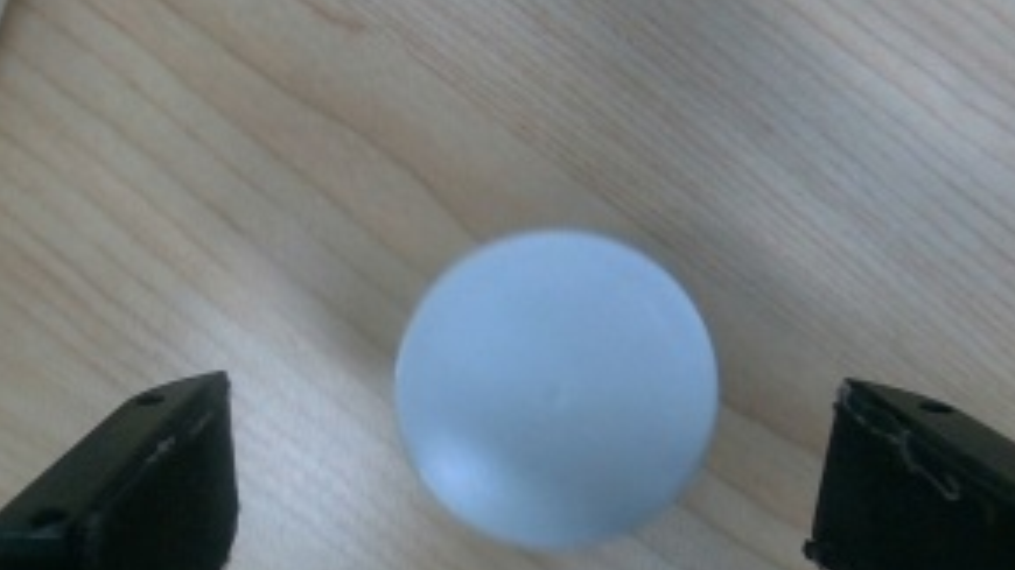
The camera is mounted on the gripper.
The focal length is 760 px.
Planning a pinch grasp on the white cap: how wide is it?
40 millimeters
